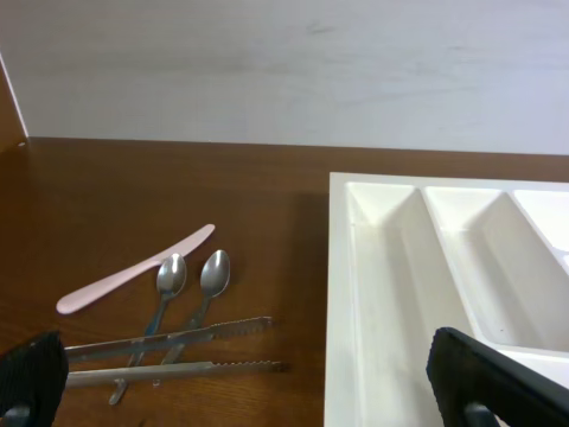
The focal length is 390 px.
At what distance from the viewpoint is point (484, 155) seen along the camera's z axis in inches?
23.00

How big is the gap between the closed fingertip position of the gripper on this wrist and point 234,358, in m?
0.21

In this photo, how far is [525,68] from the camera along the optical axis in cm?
53.1

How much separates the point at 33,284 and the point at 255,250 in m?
0.22

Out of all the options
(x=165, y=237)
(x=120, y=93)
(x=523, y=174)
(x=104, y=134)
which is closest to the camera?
(x=165, y=237)

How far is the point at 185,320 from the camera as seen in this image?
1.033 feet

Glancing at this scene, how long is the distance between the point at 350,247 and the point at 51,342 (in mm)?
265

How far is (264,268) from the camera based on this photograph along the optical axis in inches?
14.65

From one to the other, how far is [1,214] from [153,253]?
23.2cm

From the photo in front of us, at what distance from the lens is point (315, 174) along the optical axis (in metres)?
0.53

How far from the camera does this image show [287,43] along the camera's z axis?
53.9 cm

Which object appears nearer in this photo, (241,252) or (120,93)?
(241,252)

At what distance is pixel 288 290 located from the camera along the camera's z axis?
0.35 meters

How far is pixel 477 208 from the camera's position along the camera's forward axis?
0.42 meters

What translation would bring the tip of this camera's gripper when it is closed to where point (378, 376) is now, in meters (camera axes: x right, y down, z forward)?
(0.077, 0.084, 0.190)

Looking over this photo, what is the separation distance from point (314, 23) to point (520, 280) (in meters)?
0.40

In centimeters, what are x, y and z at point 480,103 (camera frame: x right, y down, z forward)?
(27.1, -15.3, 56.0)

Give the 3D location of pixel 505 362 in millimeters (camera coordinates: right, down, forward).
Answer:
(42, 28, 77)

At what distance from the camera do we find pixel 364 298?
1.148 feet

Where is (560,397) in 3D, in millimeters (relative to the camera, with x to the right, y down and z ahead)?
(44, 29, 65)

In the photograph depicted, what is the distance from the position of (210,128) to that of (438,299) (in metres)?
0.44

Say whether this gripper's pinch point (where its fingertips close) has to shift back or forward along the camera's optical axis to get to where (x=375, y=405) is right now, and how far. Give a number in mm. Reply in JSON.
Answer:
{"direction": "forward", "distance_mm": 172}

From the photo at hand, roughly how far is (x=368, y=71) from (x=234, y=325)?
40.7 centimetres

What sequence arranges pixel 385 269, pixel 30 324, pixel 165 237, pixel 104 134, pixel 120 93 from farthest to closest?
1. pixel 104 134
2. pixel 120 93
3. pixel 165 237
4. pixel 385 269
5. pixel 30 324

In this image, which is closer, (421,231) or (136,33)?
(421,231)

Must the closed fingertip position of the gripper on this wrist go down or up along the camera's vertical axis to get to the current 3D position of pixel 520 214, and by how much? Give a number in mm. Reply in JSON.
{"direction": "up", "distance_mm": 33}
